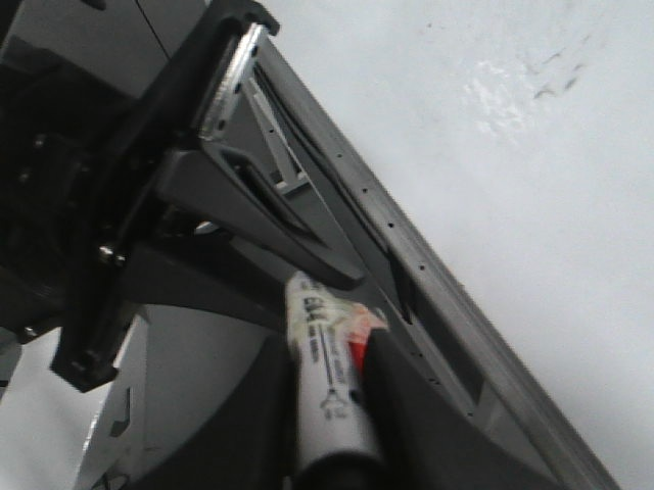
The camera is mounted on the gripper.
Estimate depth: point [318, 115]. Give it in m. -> around 0.342 metres
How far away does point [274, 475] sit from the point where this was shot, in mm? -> around 72 millimetres
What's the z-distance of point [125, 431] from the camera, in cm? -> around 44.3 centimetres
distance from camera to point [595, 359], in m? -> around 0.206 metres
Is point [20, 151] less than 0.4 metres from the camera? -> yes
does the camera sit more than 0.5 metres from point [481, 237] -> no
